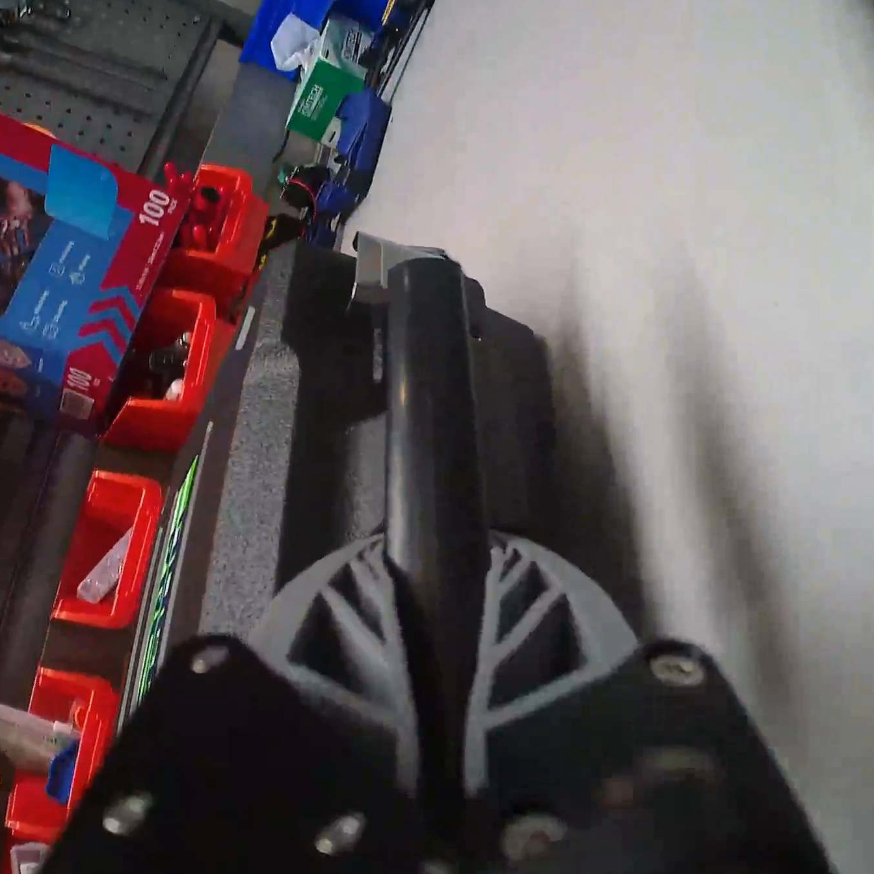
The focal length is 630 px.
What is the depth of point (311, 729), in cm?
7.0
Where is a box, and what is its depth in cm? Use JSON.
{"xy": [332, 72], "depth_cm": 74.1}
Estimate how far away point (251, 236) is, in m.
0.571
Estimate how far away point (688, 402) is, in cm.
18.0
